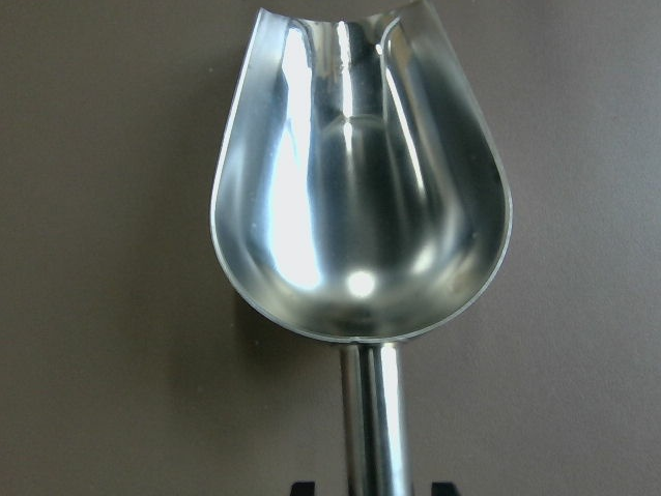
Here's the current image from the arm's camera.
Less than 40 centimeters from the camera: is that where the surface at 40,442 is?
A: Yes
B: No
A
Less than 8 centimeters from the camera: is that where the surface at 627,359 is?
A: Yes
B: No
B
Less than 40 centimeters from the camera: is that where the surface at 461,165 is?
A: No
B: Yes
B
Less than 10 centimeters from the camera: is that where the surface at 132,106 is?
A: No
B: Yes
A
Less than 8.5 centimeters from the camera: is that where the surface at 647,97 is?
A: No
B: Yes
A
